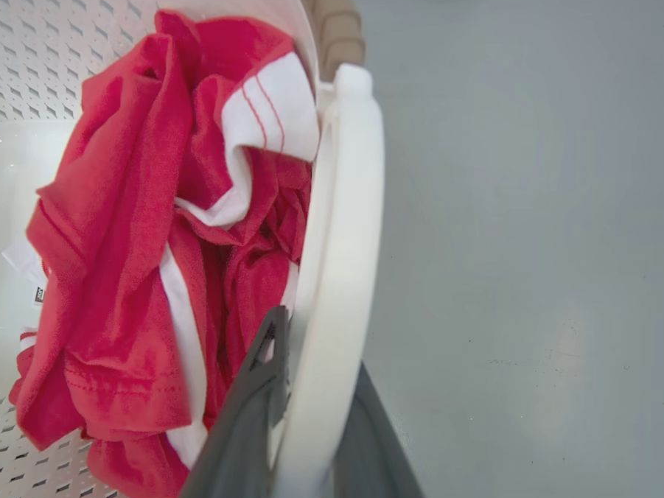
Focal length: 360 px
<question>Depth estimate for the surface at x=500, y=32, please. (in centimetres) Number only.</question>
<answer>22</answer>
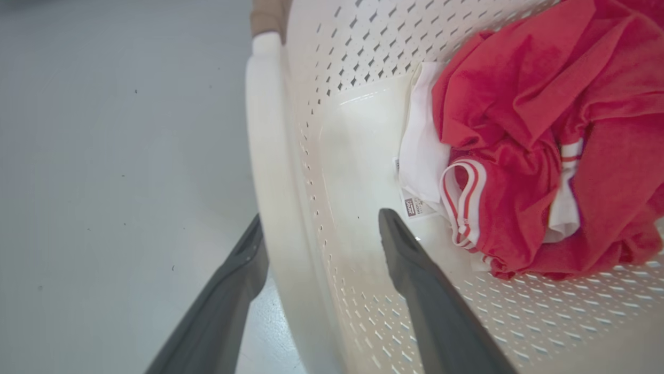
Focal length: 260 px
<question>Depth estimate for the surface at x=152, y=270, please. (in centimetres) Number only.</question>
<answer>22</answer>
